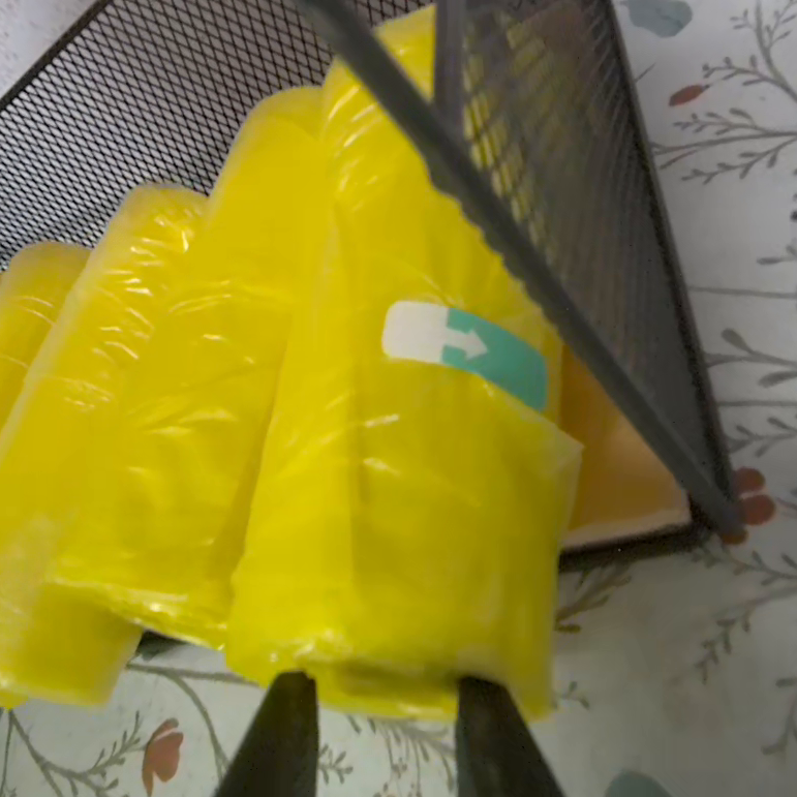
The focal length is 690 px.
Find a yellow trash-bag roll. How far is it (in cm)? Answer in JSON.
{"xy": [167, 477], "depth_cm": 14.3}
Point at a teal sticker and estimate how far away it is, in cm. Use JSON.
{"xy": [429, 335], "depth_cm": 10.3}
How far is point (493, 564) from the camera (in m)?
0.093
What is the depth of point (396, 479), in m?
0.095
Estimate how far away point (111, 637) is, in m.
0.170
